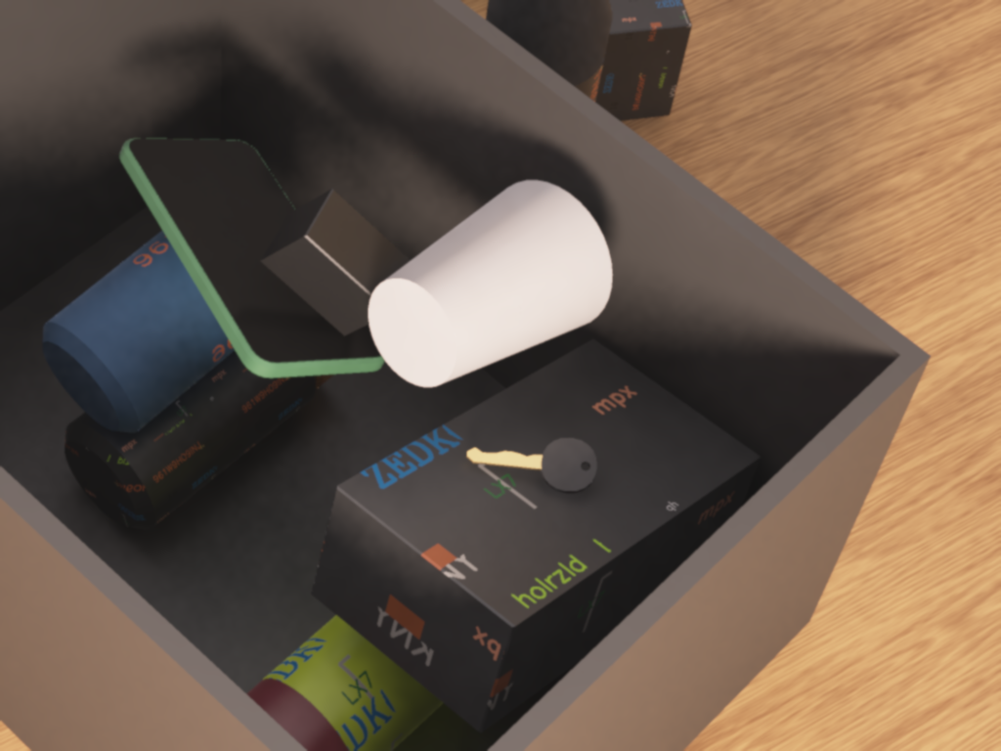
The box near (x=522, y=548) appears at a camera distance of 0.90 m.
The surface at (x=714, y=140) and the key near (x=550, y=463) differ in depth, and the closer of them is the key near (x=550, y=463).
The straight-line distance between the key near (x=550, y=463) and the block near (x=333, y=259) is 0.12 m.
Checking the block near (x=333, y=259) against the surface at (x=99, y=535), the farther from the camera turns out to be the surface at (x=99, y=535).
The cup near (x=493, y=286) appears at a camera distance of 0.89 m.
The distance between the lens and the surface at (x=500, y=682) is 0.89 m.
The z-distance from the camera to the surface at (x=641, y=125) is 1.23 m.
